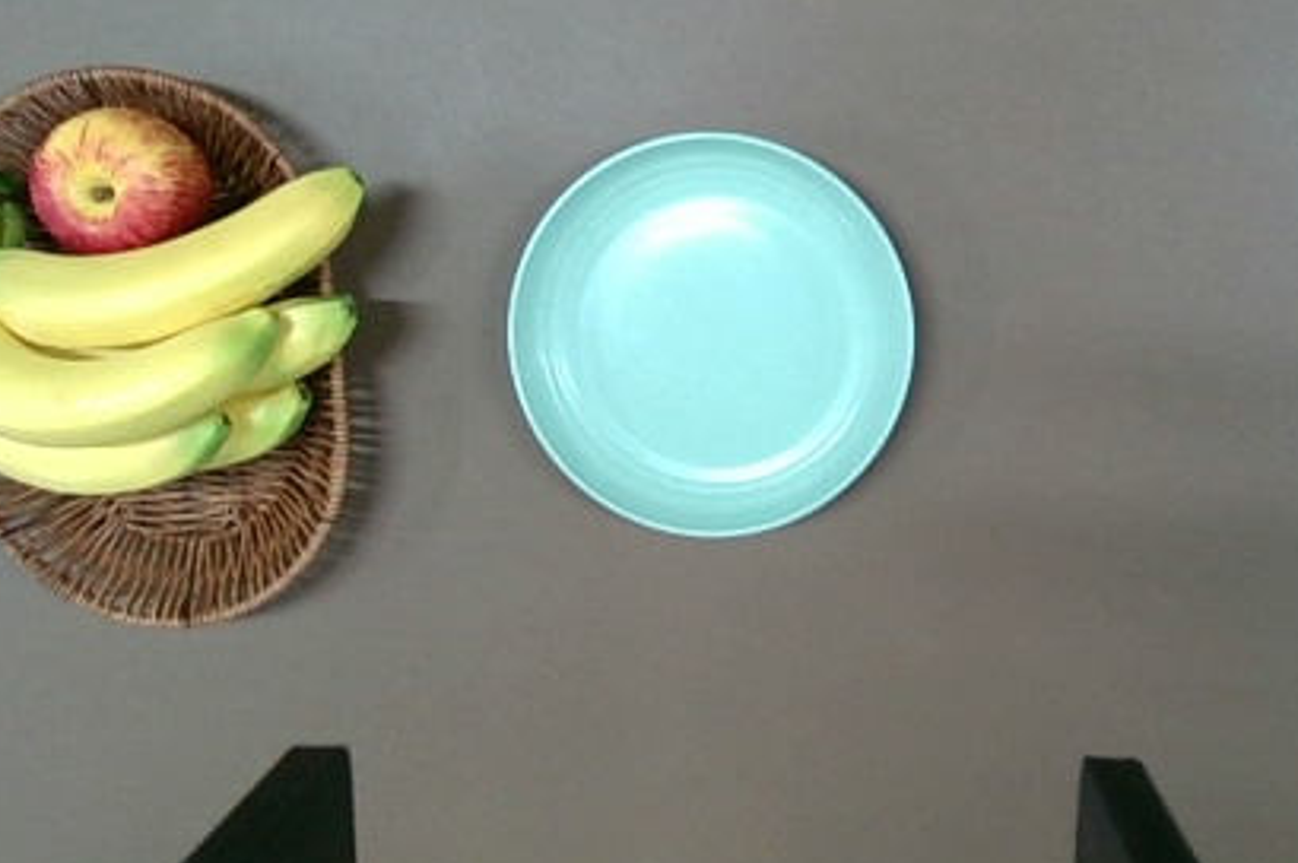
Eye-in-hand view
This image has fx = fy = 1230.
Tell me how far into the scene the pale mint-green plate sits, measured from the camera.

62.1 centimetres

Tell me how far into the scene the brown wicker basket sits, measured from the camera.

64.2 centimetres

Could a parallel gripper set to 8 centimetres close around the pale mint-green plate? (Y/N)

N

